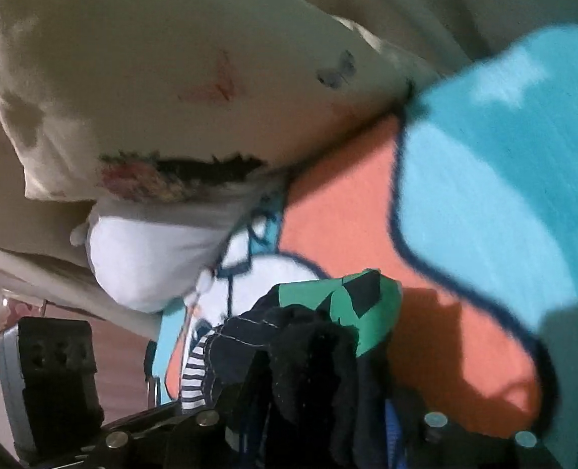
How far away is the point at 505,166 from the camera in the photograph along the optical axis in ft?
0.431

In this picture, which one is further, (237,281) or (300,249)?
(237,281)

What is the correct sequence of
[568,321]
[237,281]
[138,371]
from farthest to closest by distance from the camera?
[138,371] → [237,281] → [568,321]

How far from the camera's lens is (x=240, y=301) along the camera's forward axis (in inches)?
12.62

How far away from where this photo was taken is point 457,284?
13.7 cm

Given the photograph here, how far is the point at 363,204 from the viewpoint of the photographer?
212 millimetres

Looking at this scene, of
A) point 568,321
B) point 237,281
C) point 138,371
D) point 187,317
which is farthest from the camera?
point 138,371

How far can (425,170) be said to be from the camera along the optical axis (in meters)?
0.176

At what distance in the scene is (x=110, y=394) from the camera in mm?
1570

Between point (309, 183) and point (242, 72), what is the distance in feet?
0.440

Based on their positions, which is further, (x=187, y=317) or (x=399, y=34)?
(x=187, y=317)

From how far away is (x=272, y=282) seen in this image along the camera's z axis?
278mm

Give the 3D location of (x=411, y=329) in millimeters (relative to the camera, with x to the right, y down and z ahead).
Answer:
(65, 50, 149)

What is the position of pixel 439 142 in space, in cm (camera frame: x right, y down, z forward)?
(9.3, -6.1, 17.3)

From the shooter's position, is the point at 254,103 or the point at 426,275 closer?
the point at 426,275

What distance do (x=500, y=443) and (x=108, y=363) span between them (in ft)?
7.187

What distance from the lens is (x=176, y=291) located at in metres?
0.443

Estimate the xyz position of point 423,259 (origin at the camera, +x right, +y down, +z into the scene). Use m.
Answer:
(0.074, 0.013, 0.159)

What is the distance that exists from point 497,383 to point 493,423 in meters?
0.019

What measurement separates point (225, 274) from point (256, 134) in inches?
8.22

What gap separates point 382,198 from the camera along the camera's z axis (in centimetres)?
19.8

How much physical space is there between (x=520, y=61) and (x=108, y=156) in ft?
0.979

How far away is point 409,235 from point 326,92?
111mm
